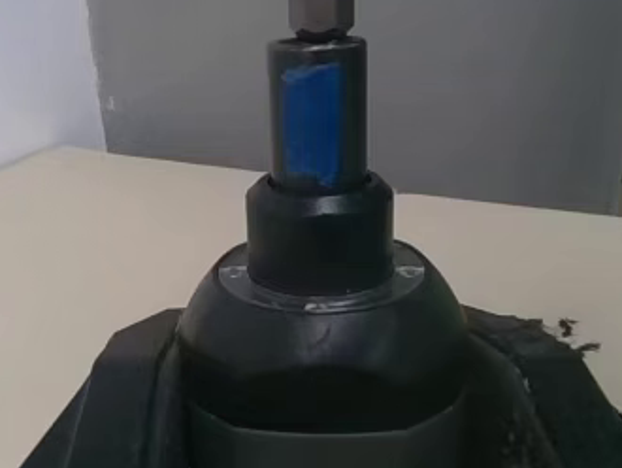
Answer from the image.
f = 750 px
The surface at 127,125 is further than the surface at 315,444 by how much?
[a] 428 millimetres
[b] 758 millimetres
[b] 758 millimetres
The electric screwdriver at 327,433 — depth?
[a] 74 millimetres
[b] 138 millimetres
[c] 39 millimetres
[a] 74 millimetres
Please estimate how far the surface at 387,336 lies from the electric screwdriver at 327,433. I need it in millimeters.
11 millimetres.
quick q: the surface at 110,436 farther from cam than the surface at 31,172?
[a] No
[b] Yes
[a] No
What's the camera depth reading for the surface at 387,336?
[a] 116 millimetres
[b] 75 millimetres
[b] 75 millimetres
